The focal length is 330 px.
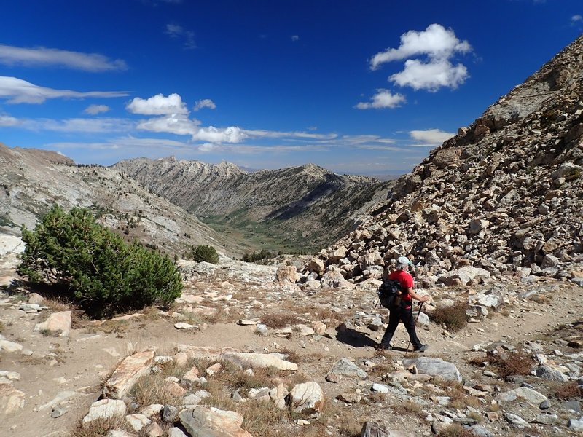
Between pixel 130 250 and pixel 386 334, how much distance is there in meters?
9.49

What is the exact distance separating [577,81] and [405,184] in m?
16.4

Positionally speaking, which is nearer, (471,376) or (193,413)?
(193,413)

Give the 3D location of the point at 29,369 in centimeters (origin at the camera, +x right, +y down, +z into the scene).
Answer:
(-552, 318, 685)

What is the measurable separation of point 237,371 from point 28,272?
29.8 ft

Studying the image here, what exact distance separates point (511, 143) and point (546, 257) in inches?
518

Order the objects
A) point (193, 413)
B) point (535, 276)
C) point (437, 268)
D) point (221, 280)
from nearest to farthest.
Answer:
point (193, 413), point (535, 276), point (437, 268), point (221, 280)

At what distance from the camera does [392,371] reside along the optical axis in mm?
7805

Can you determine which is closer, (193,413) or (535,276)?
(193,413)

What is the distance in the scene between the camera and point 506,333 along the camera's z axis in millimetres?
10359

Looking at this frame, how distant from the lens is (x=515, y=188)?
1970 centimetres

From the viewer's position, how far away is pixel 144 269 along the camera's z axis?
11.7 metres

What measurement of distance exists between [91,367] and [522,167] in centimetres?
2506

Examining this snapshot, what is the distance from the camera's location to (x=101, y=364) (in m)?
7.61

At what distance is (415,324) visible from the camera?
33.0 ft

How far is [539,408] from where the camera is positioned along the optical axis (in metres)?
5.93

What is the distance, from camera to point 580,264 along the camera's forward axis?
13.8m

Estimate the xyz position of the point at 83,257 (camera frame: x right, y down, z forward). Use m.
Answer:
(-6.97, 1.31, 10.90)

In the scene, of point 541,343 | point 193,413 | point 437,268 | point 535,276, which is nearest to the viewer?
point 193,413

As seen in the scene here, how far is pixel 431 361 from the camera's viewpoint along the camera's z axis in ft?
26.5

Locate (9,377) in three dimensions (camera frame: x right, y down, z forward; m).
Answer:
(-5.45, 3.07, 6.27)

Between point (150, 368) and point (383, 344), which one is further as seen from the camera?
point (383, 344)

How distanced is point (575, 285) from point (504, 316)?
12.9ft
